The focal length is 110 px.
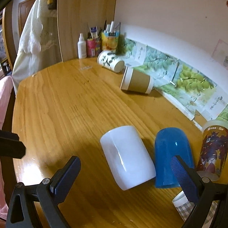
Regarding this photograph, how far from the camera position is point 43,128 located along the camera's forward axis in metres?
0.233

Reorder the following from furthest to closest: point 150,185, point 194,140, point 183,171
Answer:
point 194,140 → point 150,185 → point 183,171

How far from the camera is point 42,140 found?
21.2 centimetres

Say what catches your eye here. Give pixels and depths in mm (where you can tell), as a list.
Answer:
- panda cup (110, 61): 366 mm
- checked cup (188, 208): 85 mm
- blue cup (172, 156)
- printed cup (214, 147): 139 mm
- brown paper cup (137, 81): 278 mm
- white cup (127, 157): 145 mm

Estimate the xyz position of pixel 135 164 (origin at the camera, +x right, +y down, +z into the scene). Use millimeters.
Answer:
(28, 67, 139)

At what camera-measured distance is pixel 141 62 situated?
45.4cm

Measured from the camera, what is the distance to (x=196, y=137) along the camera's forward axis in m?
0.221

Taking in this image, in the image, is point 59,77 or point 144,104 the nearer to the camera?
point 144,104

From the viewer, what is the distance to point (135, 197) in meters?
0.145

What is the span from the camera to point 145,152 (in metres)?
0.154

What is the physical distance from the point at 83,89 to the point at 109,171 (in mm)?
243

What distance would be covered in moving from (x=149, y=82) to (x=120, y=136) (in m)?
0.186

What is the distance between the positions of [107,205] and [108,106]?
219mm

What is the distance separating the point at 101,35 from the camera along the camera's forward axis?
1.454 feet

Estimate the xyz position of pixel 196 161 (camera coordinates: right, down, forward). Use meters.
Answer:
(0.177, 0.101, 0.180)

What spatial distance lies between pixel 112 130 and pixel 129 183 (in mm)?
82

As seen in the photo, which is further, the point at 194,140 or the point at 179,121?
the point at 179,121

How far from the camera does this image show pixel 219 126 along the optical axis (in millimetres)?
153
